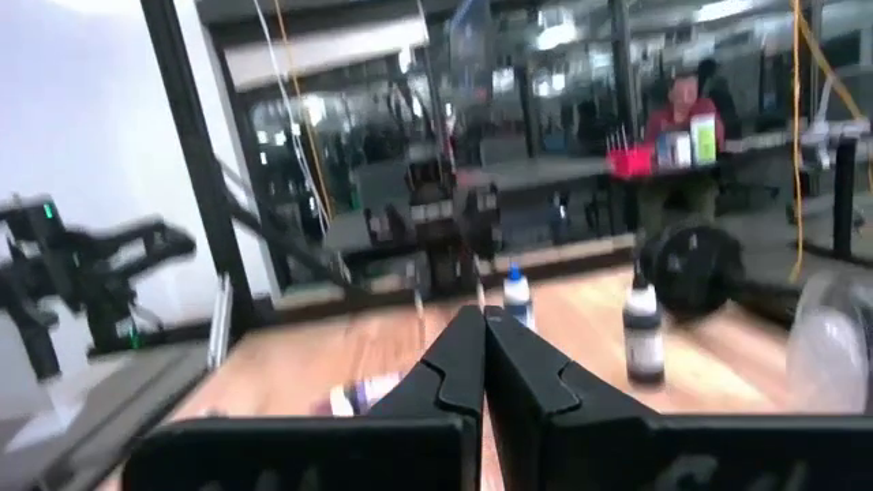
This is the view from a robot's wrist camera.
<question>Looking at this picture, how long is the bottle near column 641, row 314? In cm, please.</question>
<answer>12.0 centimetres</answer>
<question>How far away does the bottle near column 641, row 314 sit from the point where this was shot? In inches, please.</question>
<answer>16.4 inches</answer>
